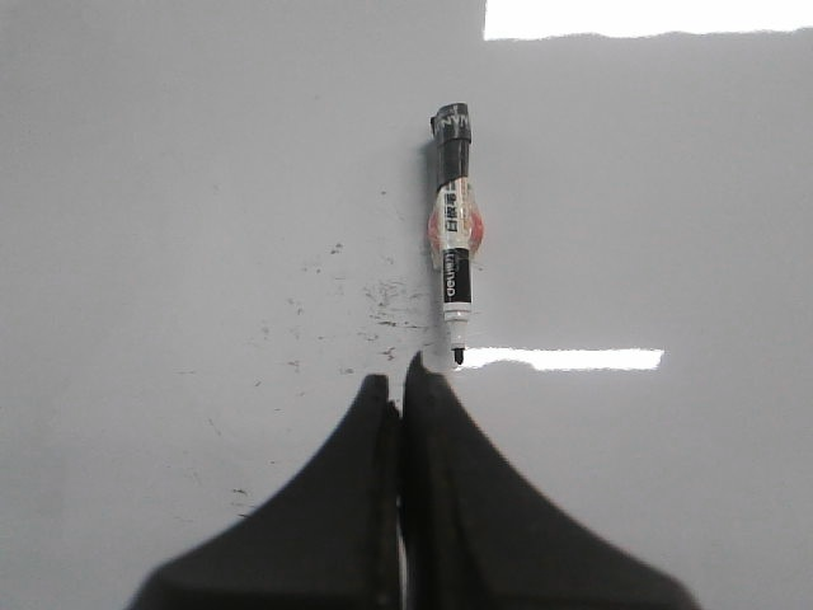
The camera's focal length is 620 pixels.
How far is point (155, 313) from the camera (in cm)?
33.9
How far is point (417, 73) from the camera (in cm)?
36.3
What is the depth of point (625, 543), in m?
0.315
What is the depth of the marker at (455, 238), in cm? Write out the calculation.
Actual span ≈ 13.5 cm
Endpoints: (455, 103), (455, 362)
Span in the image = 362 − 103 = 259 px
Distance = focal length × actual span ÷ span in the image = 620 × 13.5 ÷ 259 = 32.3 cm
